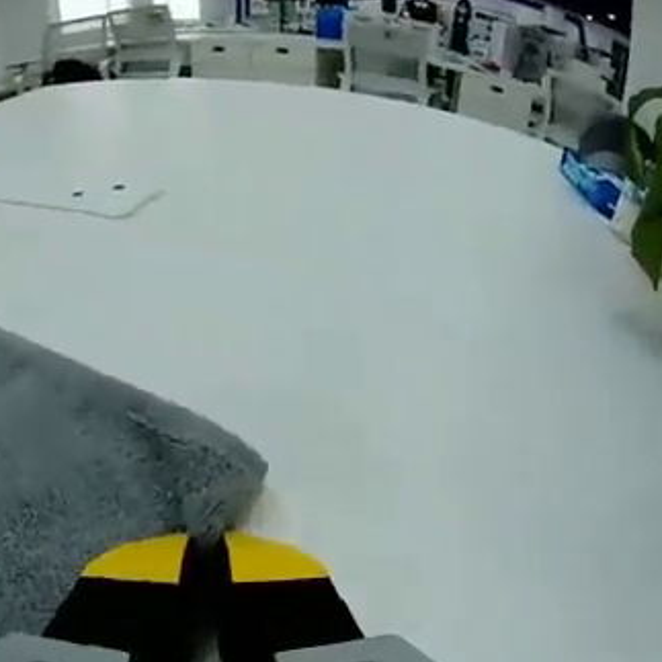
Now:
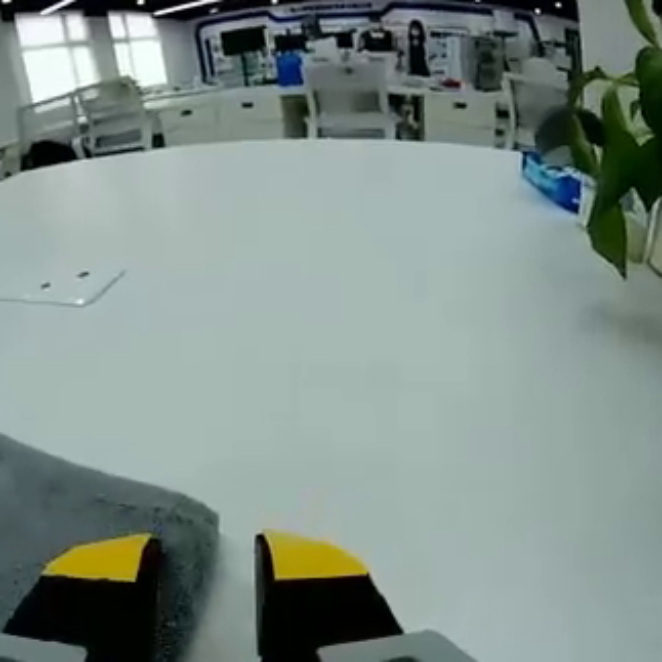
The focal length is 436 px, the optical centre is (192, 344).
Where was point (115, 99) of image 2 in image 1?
[147, 27]
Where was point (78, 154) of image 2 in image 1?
[104, 76]
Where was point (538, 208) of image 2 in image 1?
[573, 206]
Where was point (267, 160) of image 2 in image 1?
[307, 106]
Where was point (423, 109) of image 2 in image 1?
[458, 86]
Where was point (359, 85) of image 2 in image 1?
[399, 50]
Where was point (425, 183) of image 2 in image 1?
[464, 157]
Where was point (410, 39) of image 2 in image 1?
[456, 16]
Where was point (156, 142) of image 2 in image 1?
[184, 74]
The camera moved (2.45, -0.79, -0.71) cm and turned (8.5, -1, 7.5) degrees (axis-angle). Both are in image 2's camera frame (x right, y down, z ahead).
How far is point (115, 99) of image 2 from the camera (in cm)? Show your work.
Same point in image 1: (147, 27)
Lens distortion: too large to triangulate
Depth ≈ 252.0 cm
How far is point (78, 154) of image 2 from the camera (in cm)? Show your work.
Same point in image 1: (104, 76)
Lens distortion: too large to triangulate
Depth ≈ 238.8 cm
